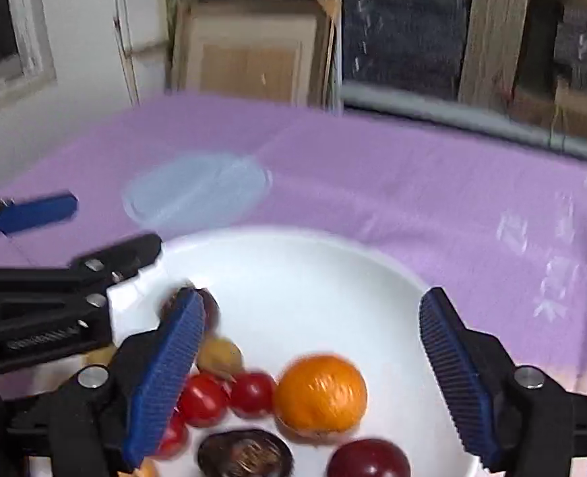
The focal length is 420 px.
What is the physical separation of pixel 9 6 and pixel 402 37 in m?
1.29

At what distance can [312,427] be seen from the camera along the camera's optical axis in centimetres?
18.8

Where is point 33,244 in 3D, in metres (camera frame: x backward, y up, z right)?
(-0.369, -0.013, -0.269)

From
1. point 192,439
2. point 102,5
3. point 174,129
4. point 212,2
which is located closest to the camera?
point 192,439

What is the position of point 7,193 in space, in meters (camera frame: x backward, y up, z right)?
(-0.450, 0.048, -0.378)

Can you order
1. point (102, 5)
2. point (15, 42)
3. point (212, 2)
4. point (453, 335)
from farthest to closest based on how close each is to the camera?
1. point (212, 2)
2. point (102, 5)
3. point (15, 42)
4. point (453, 335)

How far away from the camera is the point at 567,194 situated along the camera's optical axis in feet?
1.25

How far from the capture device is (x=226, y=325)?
10.94 inches

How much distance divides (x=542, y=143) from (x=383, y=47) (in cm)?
56.6

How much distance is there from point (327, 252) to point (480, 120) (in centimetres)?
102.6

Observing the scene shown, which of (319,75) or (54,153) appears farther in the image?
(319,75)

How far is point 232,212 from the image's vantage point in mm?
396

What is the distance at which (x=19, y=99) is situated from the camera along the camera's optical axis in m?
1.06

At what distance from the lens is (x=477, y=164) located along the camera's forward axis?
440 mm

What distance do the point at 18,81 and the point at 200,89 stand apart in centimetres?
67.2

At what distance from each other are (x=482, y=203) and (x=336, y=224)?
0.15 m

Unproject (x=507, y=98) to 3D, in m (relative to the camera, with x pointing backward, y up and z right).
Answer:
(-1.055, 0.401, 0.632)

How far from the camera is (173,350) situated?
100mm

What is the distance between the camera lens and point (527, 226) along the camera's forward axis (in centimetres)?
34.8

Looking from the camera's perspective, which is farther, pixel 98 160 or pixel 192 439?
pixel 98 160

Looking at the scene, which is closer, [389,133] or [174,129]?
[389,133]

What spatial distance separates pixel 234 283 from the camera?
297 mm

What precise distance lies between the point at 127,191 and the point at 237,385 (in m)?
0.30
